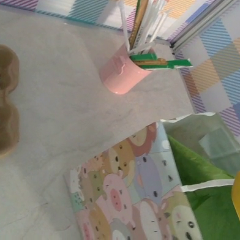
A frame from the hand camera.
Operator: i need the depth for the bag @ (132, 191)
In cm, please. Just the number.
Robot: 27.5
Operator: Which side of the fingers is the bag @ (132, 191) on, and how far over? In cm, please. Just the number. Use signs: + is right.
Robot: +2.5
